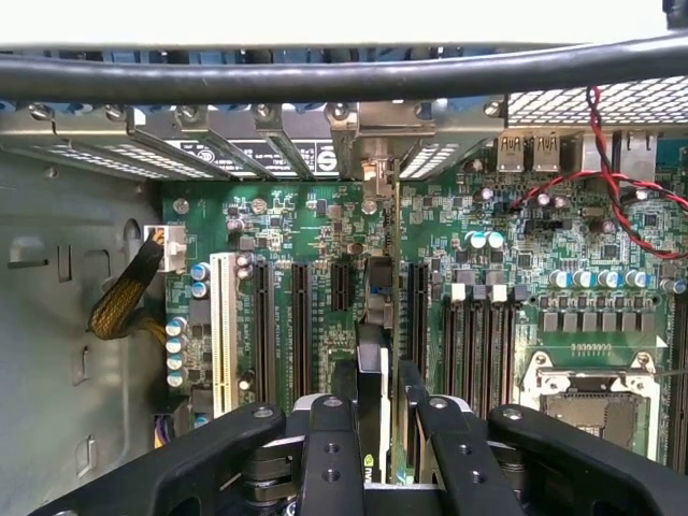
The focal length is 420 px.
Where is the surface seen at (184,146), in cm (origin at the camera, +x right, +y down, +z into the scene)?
(-5.3, -3.8, 13.9)

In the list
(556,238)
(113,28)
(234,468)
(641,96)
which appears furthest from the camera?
(556,238)

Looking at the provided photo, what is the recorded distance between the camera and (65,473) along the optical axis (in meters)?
0.16

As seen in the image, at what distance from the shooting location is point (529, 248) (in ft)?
0.73

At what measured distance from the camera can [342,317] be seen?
228 mm

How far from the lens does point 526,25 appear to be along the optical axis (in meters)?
0.07

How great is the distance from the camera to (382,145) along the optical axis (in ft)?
0.42

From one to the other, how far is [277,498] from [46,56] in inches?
4.01

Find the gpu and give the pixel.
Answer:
[373, 419]

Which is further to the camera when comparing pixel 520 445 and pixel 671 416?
pixel 671 416

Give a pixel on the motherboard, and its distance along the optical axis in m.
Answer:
(312, 230), 0.226 m

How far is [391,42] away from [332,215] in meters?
0.15

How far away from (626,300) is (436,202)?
11.5 cm

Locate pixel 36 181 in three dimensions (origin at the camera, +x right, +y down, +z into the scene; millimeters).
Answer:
(-106, -28, 144)

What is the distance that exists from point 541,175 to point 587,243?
4.4 cm

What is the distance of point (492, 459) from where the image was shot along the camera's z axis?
0.08 metres

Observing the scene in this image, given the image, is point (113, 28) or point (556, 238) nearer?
point (113, 28)

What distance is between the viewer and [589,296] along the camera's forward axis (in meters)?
0.23

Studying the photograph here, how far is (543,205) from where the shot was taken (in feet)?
0.69
